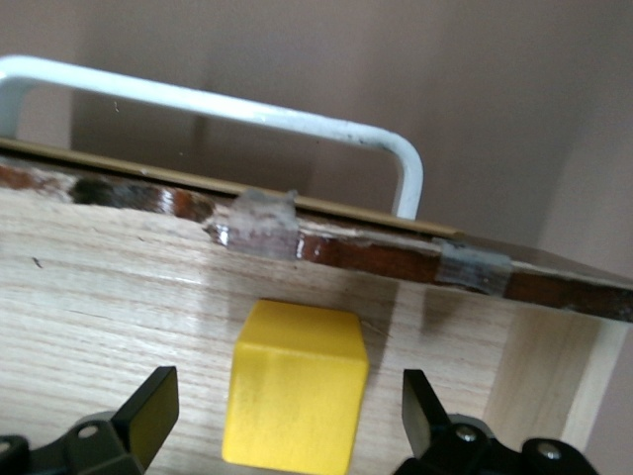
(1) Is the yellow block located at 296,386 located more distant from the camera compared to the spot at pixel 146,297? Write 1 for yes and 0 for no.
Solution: 0
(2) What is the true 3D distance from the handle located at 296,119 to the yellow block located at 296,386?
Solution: It's about 0.095 m.
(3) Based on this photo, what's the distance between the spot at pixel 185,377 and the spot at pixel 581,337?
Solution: Close to 0.176 m.
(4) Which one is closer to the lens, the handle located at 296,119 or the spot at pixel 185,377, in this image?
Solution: I'd say the handle located at 296,119.
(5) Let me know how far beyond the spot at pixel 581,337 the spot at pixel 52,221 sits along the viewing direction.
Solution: It's 0.039 m deeper.
